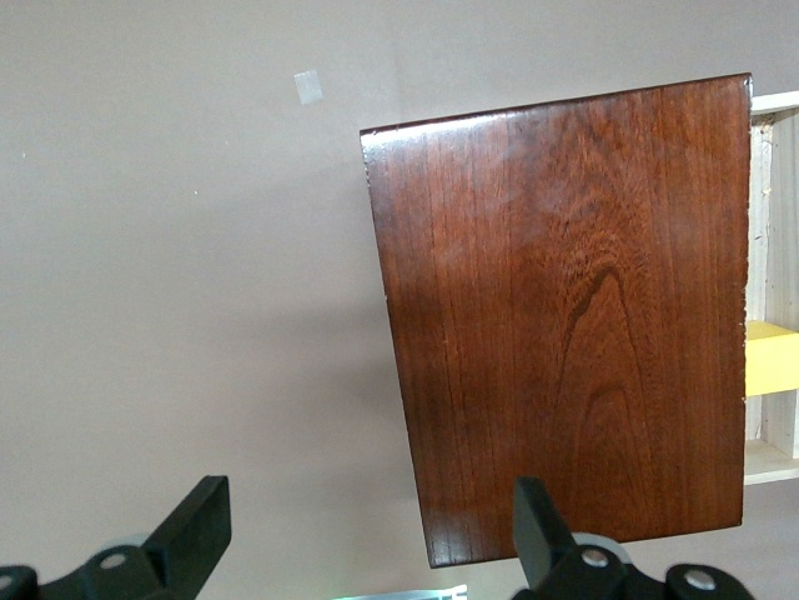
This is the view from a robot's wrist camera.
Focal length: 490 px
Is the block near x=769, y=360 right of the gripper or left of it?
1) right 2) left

1

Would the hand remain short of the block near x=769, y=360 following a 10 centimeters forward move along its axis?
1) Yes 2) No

1

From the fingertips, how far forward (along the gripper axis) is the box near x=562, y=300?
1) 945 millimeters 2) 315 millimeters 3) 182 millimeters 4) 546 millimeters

3

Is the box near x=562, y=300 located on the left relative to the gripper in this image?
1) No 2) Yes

1

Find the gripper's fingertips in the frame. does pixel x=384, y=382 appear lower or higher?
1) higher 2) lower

1

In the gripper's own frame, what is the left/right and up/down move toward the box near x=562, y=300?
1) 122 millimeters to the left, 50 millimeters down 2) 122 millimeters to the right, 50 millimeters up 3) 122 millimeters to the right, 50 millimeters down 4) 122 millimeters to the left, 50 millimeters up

2

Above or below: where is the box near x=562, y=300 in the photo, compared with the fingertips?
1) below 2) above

2

